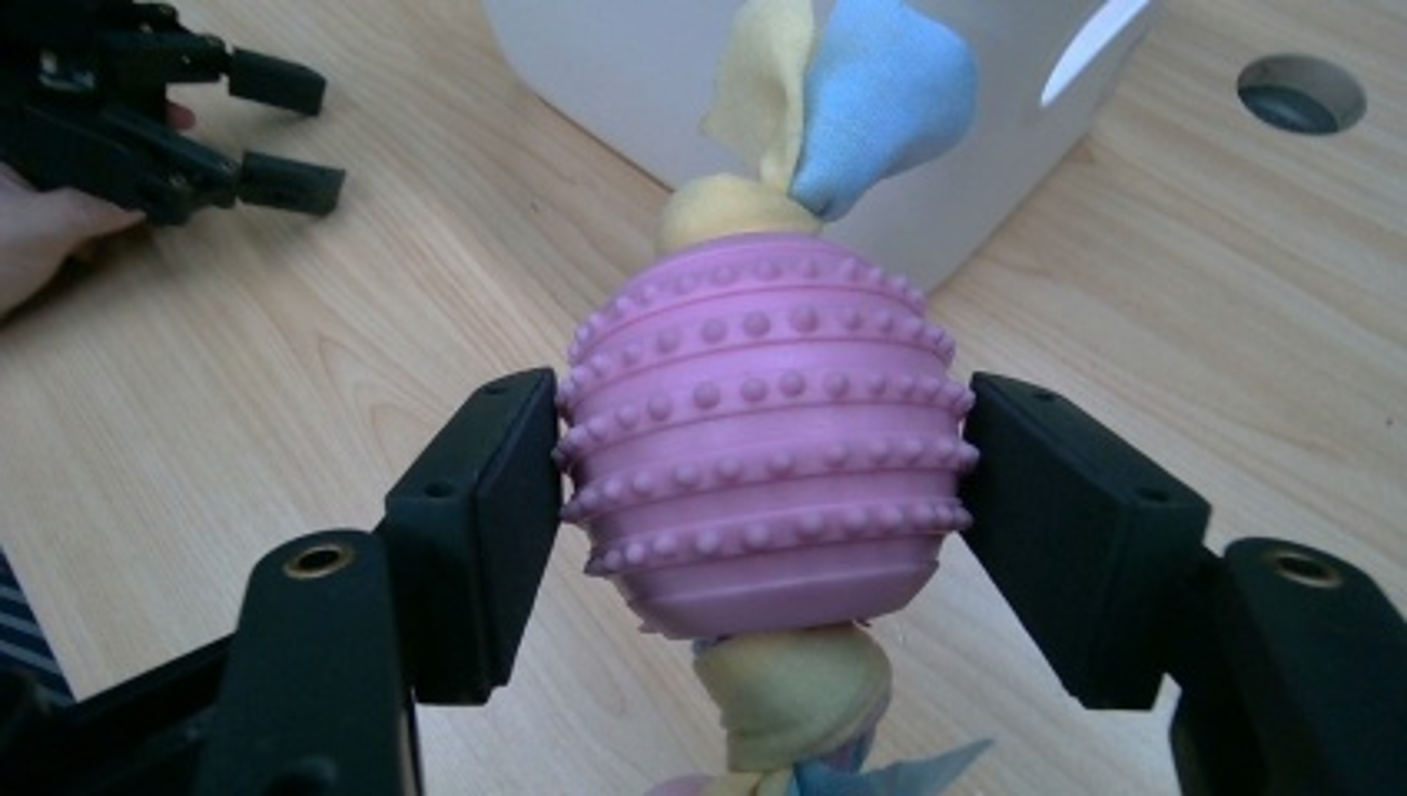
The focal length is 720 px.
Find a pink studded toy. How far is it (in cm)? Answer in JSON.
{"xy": [764, 456], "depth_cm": 7.4}
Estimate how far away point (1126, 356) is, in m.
0.266
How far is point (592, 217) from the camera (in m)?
0.320
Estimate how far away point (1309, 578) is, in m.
0.063
